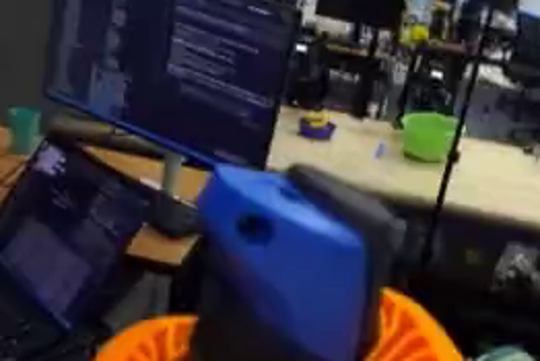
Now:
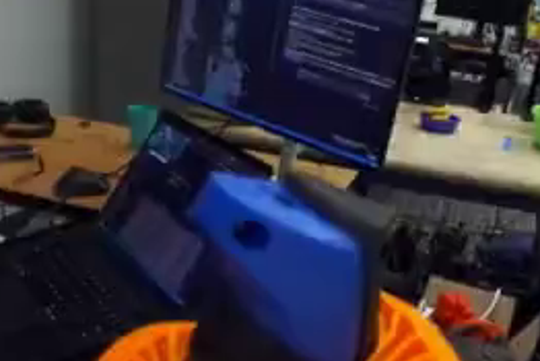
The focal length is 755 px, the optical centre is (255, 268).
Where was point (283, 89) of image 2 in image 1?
[166, 103]
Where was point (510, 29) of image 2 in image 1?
[385, 32]
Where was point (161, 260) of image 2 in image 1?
[48, 284]
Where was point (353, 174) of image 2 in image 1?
hidden
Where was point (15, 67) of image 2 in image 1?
out of view
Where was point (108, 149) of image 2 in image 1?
out of view
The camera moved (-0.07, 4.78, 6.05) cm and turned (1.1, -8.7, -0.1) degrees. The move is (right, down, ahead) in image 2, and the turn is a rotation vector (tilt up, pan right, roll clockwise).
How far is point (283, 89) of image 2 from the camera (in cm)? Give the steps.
Same point in image 1: (166, 103)
Lens distortion: small
With the camera's turn undone = (166, 103) rotated by (-1.1, 8.7, 0.1) degrees = (281, 119)
Parallax in y = 119 - 89 = 30 px
Pixels from centre = 119 - 268 = -149 px
Depth = (focal length * move down - pixels from centre * move ahead) / parallax = (755 * 4.78 - (-149) * 6.05) / 30 = (3608.9 - (-901.45)) / 30 = 4510.35 / 30 = 150.3 cm
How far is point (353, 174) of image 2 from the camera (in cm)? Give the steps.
Same point in image 1: hidden, so can't triangulate
Depth: about 185.1 cm
